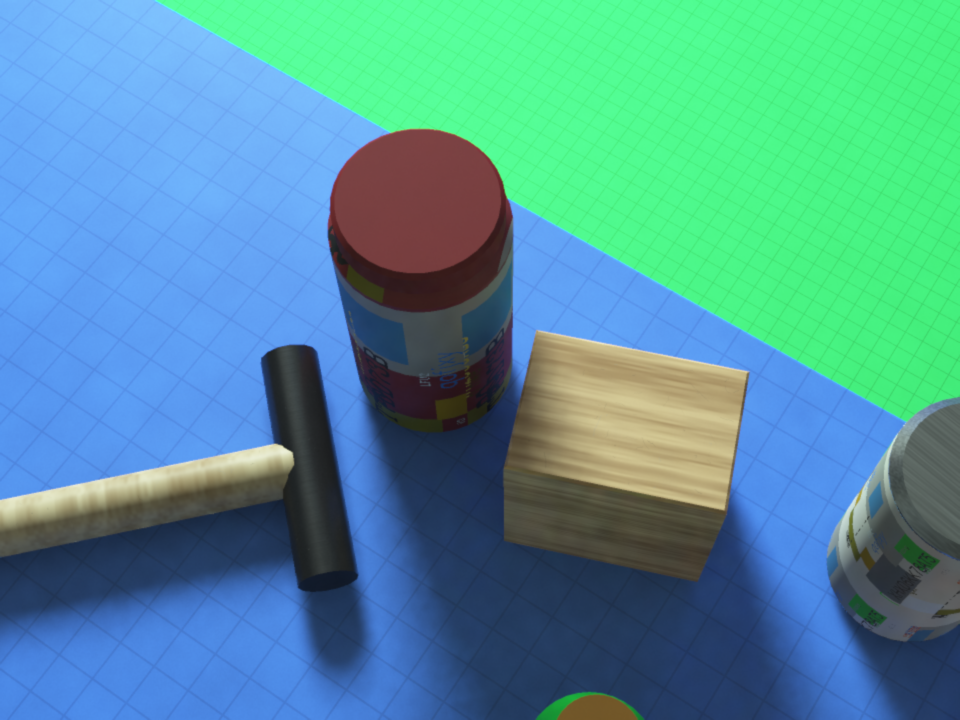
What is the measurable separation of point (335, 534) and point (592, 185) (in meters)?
1.102

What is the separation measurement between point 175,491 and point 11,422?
10.0 cm

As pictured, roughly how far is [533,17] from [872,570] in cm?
130.5

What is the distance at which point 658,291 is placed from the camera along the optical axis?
0.697 meters

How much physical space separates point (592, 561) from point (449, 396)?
9.9cm

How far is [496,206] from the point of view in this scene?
1.780 feet

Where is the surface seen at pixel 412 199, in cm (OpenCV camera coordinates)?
(-2.6, -6.1, 54.5)

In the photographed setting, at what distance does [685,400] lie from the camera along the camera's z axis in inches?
22.43

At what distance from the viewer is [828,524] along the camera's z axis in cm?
64.6

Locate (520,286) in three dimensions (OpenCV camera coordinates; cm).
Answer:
(2.0, -3.6, 69.9)

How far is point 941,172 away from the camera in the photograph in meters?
1.670

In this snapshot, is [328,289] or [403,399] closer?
[403,399]

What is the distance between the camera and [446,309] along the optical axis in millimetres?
551

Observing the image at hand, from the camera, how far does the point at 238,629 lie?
63.0 cm

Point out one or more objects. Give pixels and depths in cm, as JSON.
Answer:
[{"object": "jar", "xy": [425, 276], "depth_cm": 53.2}]

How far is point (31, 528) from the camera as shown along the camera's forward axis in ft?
2.056

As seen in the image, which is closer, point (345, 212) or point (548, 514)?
point (345, 212)

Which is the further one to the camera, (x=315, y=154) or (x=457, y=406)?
(x=315, y=154)
